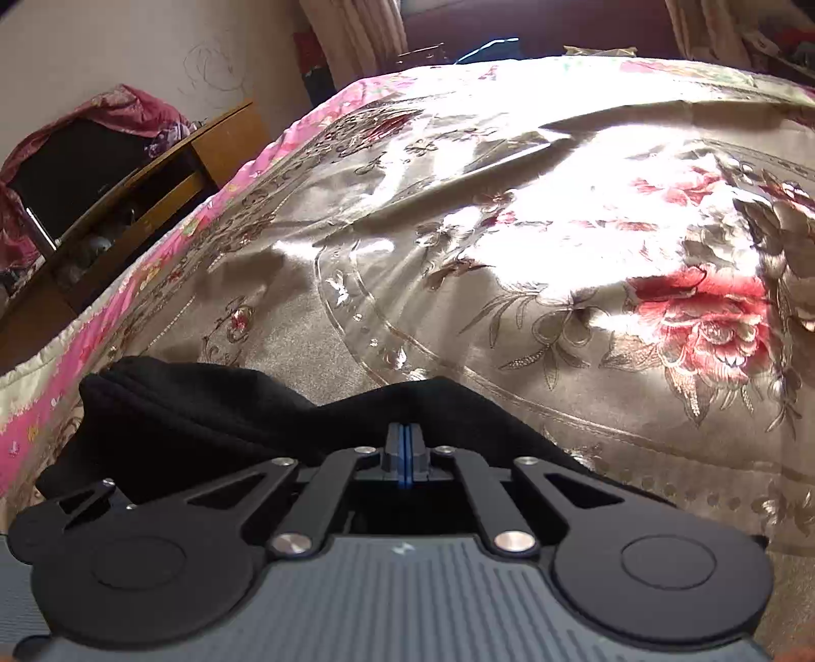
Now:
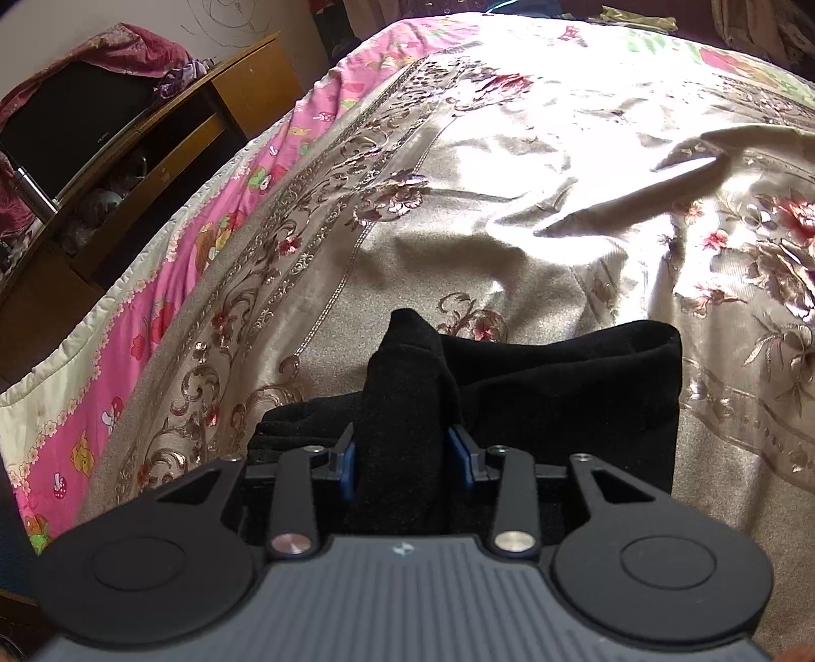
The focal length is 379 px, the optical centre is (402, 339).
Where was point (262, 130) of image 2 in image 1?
hidden
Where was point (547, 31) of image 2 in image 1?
[472, 74]
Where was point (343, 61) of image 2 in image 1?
[295, 124]
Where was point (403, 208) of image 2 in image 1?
[247, 240]
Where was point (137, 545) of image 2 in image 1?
on the gripper
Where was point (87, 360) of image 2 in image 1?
[54, 364]
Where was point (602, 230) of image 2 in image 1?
[381, 233]
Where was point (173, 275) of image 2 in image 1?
[118, 303]
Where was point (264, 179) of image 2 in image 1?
[193, 228]
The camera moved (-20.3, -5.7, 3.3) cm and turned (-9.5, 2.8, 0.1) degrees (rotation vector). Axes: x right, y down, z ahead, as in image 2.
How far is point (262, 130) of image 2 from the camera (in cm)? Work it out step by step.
Match in image 1: hidden, so can't triangulate
Depth ≈ 105.5 cm
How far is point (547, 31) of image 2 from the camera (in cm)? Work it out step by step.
Match in image 1: (472, 74)
Lens distortion: too large to triangulate
Depth ≈ 61.6 cm
